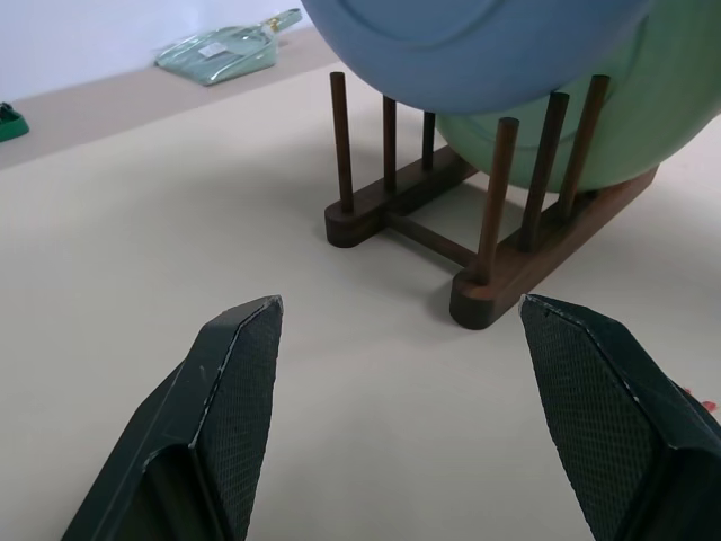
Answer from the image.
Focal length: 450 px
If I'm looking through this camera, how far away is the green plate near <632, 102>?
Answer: approx. 203 mm
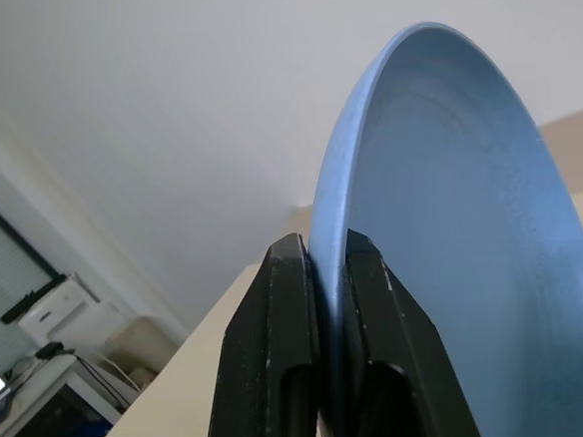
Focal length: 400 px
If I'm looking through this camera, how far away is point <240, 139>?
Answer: approx. 848 mm
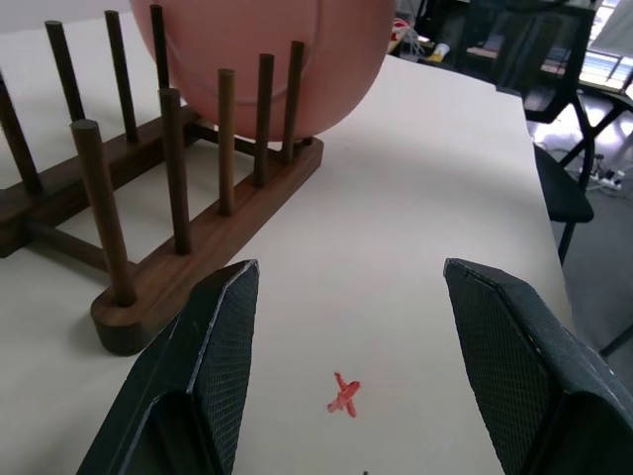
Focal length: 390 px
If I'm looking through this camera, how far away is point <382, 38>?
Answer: approx. 230 mm
